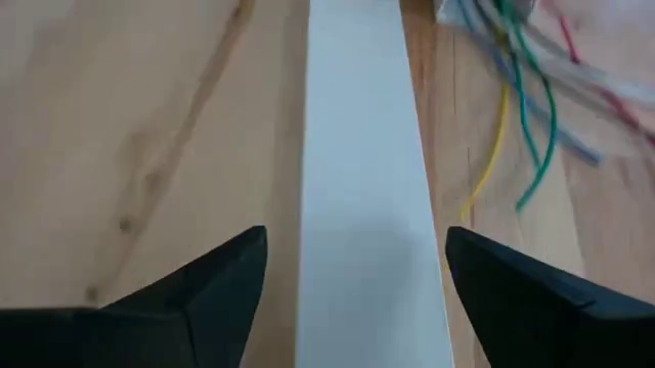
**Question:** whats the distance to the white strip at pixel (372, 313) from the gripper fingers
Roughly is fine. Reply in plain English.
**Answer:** 26 millimeters away.

